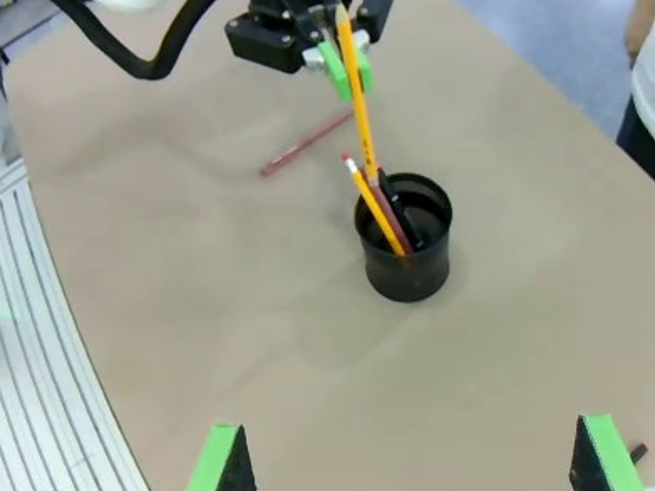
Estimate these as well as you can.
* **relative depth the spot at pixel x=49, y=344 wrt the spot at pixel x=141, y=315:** 15.8 cm
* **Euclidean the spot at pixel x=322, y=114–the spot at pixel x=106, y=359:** 36.4 cm
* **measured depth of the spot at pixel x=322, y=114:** 70.2 cm
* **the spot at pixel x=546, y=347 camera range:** 53.0 cm
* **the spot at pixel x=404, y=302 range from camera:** 57.5 cm
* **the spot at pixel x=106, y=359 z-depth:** 59.7 cm
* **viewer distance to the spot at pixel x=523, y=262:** 57.5 cm
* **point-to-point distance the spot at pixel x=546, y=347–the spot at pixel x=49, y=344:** 63.5 cm
